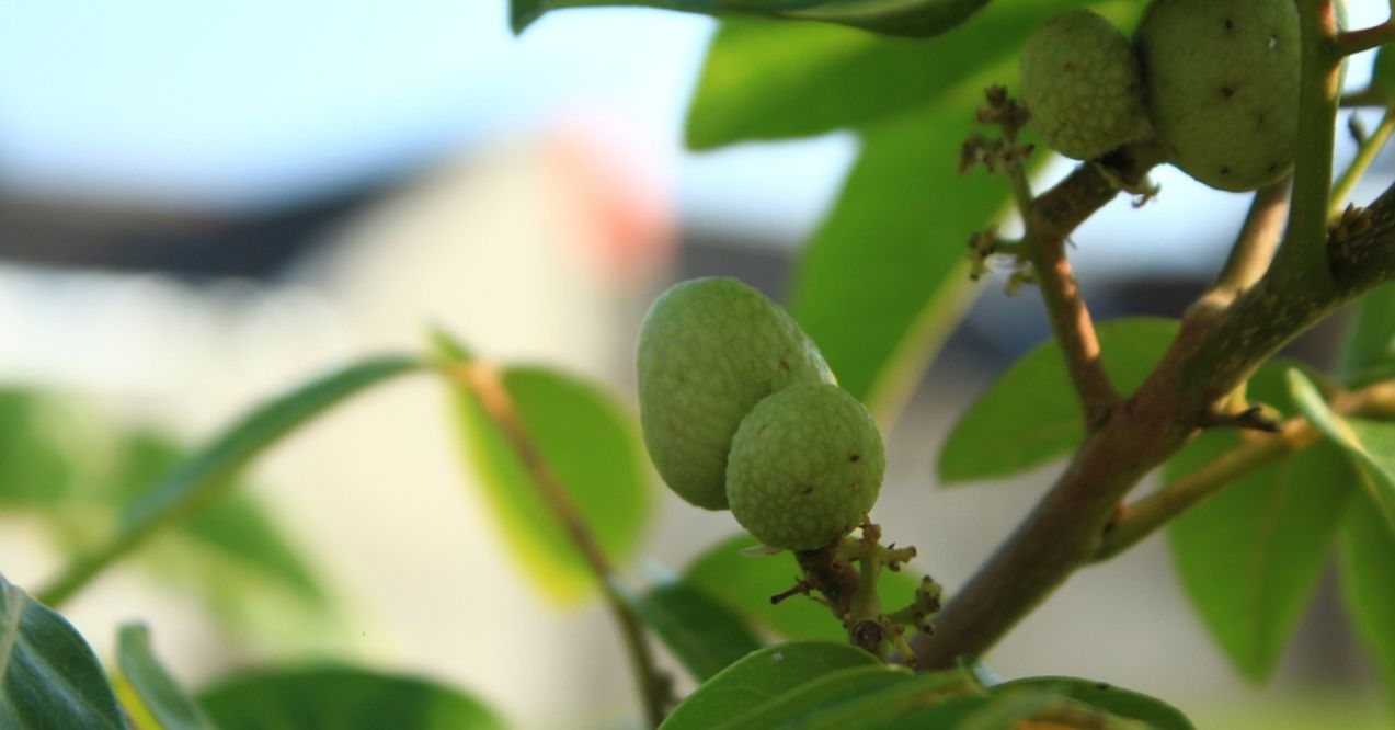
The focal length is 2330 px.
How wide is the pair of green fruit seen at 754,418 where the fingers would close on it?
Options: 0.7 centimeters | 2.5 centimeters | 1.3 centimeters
2.5 centimeters
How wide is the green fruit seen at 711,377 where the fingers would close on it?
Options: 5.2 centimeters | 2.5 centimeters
2.5 centimeters
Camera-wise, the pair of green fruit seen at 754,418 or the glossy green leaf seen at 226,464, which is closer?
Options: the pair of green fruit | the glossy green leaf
the pair of green fruit
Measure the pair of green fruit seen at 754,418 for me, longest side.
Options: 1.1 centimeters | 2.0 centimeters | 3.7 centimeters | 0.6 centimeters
3.7 centimeters
